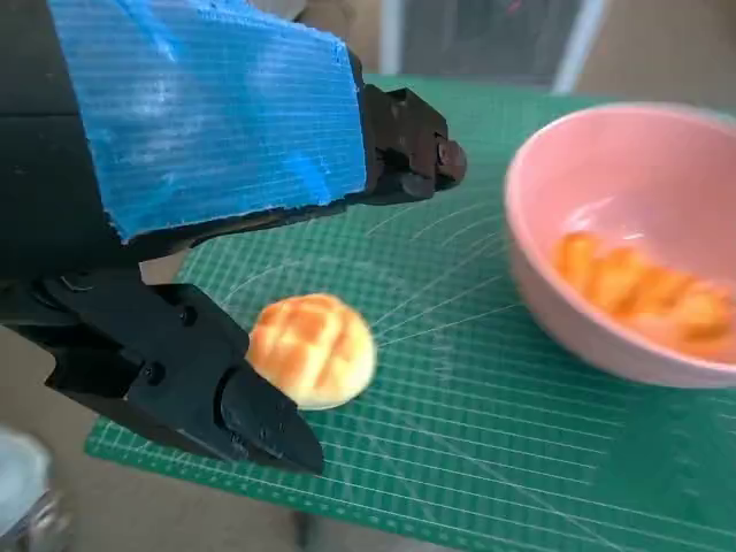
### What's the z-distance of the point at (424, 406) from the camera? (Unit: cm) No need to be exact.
28 centimetres

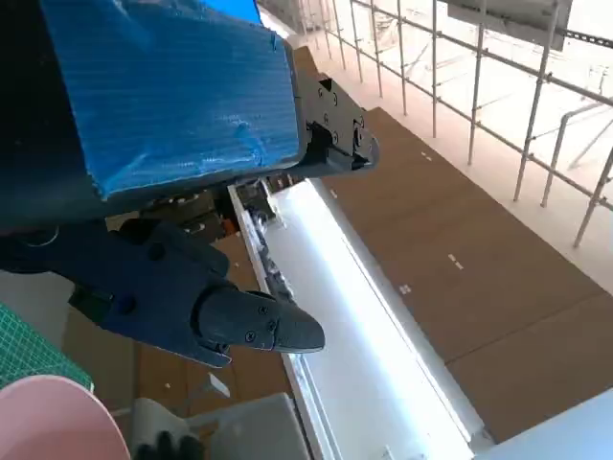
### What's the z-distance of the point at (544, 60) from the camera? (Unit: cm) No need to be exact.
215 centimetres

